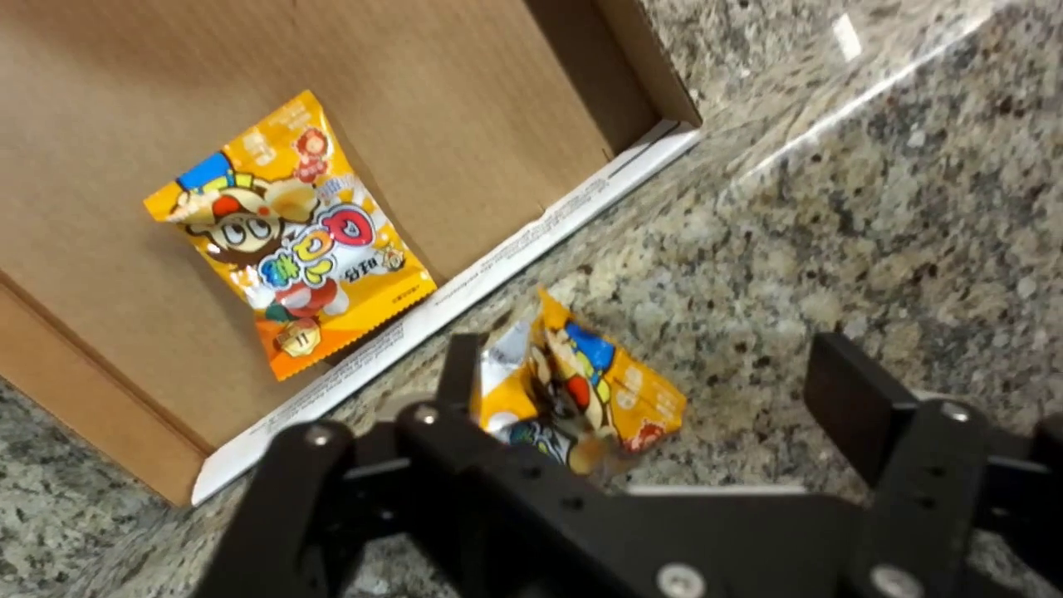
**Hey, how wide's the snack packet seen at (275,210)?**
Around 8.2 centimeters across.

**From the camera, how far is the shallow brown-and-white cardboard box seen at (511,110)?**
31.7 centimeters.

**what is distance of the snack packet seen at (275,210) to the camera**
Somewhere near 29.1 centimeters.

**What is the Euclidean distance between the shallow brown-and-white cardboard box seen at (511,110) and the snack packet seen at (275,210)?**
Approximately 12.8 centimeters.

